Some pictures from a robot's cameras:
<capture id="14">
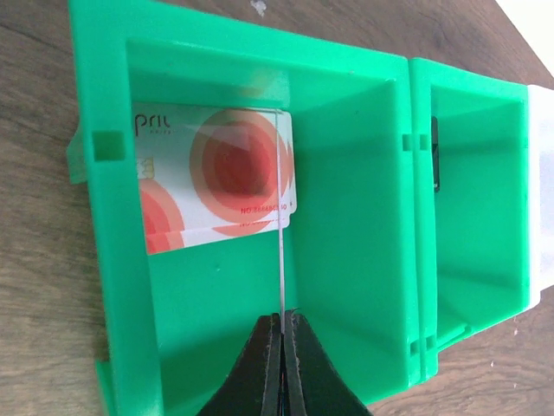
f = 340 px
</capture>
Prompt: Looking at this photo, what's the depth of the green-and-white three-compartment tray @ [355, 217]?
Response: 158 mm.

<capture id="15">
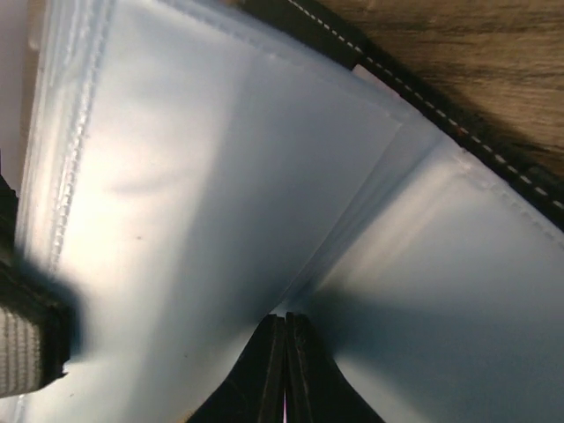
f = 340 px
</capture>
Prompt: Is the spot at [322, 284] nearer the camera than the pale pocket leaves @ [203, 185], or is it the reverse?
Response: The pale pocket leaves @ [203, 185].

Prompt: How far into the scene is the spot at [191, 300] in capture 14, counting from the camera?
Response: 167 mm.

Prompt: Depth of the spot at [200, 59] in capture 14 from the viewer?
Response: 104 mm.

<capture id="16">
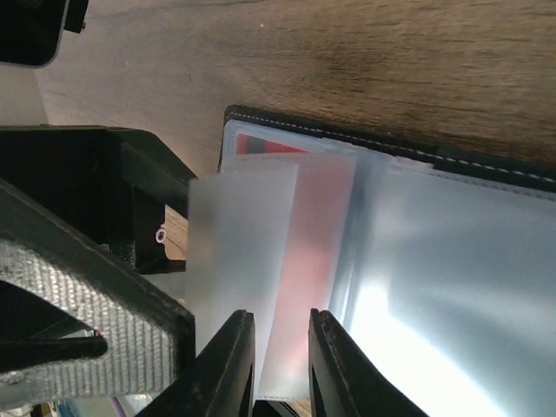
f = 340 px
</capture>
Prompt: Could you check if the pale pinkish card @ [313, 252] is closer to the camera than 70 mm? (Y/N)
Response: N.

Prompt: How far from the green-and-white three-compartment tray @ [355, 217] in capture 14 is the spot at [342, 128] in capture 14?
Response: 42 mm.

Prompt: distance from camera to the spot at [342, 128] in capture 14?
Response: 160 mm.

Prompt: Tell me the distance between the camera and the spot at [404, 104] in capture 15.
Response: 76 mm.

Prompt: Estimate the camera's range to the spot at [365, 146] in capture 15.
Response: 74 mm.

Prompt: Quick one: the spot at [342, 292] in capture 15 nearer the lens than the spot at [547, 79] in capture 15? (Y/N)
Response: N.

